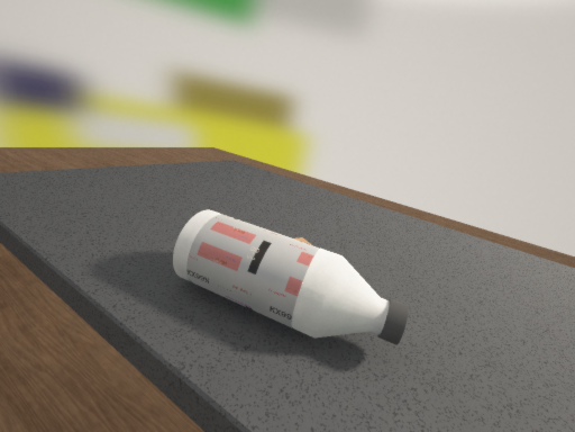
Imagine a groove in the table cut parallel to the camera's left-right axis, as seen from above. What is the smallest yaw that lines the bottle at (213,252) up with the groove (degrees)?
22
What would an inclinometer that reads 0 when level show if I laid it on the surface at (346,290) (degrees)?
48
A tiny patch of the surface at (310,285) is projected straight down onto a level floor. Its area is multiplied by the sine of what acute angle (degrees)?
37
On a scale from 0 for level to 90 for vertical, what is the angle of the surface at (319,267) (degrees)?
27
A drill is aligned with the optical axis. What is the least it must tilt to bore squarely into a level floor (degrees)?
70
